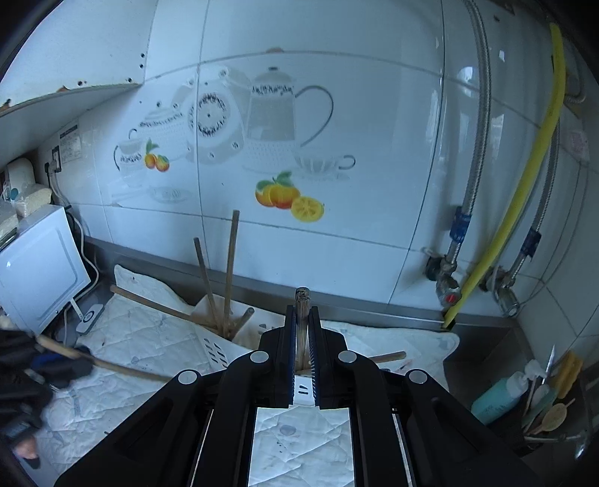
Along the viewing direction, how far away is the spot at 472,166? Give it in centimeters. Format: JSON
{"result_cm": 19.8}
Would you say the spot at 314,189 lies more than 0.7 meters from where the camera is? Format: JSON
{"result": false}
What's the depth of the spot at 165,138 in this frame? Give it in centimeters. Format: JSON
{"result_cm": 29.7}
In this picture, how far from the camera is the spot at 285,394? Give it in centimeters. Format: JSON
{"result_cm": 6.7}
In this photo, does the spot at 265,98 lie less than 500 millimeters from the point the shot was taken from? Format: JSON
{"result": true}
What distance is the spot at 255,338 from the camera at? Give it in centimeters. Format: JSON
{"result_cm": 31.6}
